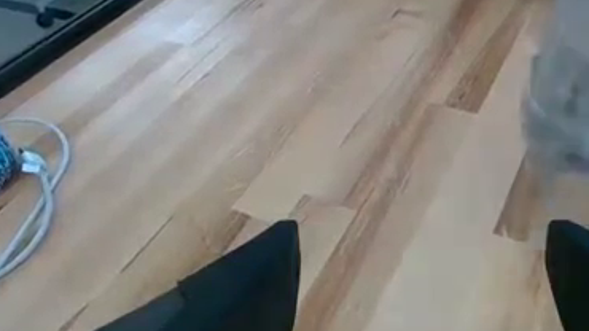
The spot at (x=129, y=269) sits 36.9 cm from the camera.
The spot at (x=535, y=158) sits 34.8 cm from the camera.
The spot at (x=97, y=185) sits 43.9 cm from the camera.
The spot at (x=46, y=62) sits 59.7 cm from the camera.
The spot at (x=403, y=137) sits 39.5 cm from the camera.
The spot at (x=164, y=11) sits 63.7 cm from the camera.
